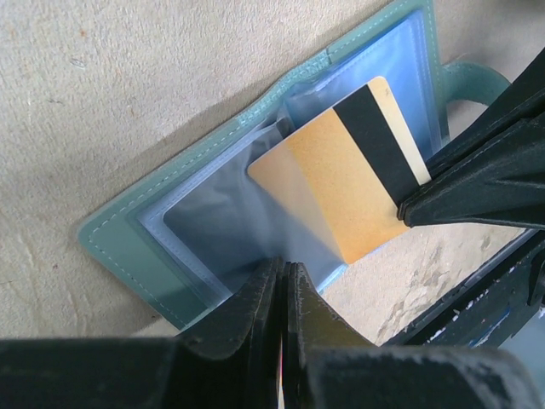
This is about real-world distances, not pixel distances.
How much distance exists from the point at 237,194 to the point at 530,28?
20.7 centimetres

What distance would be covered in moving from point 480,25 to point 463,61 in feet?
0.07

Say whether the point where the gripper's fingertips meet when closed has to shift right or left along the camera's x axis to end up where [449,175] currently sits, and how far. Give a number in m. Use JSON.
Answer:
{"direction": "right", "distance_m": 0.066}

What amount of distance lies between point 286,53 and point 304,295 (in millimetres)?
82

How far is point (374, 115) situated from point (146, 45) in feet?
0.24

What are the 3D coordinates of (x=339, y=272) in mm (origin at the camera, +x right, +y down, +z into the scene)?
(33, 33, 178)

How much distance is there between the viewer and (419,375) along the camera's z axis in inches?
1.16

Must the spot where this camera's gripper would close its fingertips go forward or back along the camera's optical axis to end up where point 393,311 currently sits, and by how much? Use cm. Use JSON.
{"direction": "forward", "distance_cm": 9.3}

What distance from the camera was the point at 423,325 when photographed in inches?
10.93

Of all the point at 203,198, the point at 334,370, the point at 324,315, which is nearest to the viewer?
the point at 334,370

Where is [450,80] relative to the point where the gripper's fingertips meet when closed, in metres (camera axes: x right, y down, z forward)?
(0.082, -0.086, 0.025)

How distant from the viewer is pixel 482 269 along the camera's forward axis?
12.00 inches

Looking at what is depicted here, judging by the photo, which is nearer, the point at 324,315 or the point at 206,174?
the point at 324,315

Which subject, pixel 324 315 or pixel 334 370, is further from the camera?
pixel 324 315

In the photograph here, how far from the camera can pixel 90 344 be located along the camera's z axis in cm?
3.3

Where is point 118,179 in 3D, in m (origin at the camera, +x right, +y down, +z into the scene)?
(-0.046, -0.008, 0.114)

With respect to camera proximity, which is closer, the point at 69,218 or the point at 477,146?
the point at 69,218

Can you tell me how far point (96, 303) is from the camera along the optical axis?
0.410 ft

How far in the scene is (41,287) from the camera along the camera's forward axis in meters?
0.11

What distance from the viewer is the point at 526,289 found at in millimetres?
374

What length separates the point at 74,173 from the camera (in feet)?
0.35

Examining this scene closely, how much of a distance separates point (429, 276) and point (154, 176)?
0.682ft

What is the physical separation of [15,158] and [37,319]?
50mm

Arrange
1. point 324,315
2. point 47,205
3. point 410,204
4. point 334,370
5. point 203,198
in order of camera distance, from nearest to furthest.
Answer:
point 334,370 < point 324,315 < point 47,205 < point 203,198 < point 410,204

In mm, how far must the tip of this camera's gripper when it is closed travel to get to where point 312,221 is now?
22

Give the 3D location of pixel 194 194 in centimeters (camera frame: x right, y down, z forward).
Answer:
(-2.6, -0.3, 12.5)

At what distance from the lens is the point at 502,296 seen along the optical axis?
343mm
